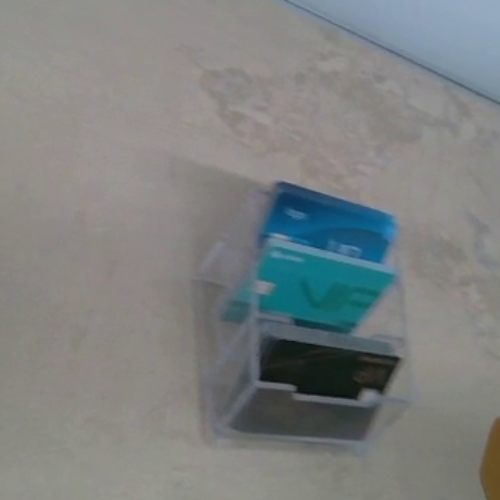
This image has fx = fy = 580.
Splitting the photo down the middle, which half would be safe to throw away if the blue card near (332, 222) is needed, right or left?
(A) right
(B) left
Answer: B
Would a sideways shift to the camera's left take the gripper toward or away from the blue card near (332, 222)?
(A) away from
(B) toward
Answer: A
